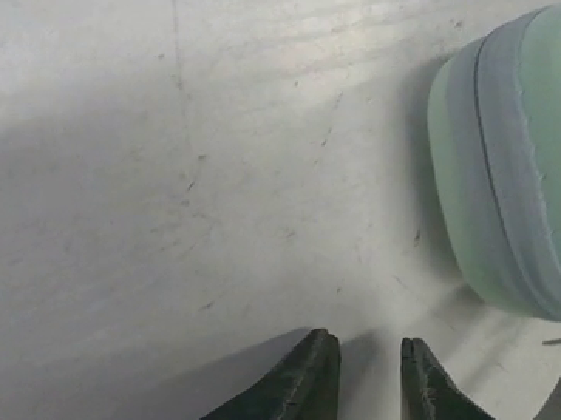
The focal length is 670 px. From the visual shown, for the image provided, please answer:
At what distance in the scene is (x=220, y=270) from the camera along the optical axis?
142 mm

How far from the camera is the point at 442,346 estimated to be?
16.8 centimetres

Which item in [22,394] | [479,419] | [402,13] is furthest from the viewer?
[402,13]

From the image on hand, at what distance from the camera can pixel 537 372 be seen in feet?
0.605

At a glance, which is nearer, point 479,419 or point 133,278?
point 479,419

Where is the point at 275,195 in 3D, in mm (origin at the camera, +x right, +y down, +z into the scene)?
(-1, -3, 148)

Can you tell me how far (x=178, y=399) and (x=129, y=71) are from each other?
0.065 meters

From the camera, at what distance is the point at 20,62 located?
0.418 ft

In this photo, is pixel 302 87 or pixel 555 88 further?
pixel 302 87

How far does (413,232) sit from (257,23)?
0.061 m

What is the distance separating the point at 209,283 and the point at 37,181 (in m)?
0.037

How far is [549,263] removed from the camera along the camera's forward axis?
126 mm

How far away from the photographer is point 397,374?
0.529ft

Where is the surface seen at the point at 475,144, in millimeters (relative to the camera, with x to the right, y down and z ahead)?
(40, -14, 135)

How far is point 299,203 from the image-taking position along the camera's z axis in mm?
151

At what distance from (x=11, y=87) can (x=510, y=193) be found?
0.307 feet

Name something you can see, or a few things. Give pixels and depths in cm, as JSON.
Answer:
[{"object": "table", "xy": [47, 125], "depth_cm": 12.9}]

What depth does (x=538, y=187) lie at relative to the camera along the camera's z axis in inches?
4.95
